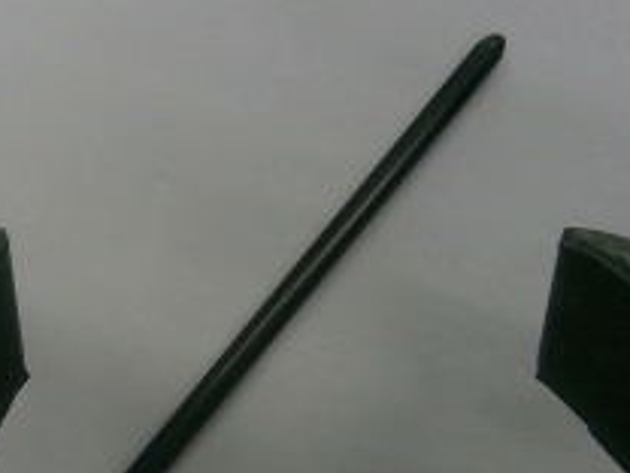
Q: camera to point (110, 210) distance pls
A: roughly 12.7 cm
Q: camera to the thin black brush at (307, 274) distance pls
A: roughly 12.6 cm
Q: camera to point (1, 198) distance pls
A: roughly 12.6 cm
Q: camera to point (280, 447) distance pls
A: roughly 12.1 cm
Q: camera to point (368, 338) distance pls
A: roughly 12.7 cm
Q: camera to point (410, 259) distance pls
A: roughly 13.0 cm
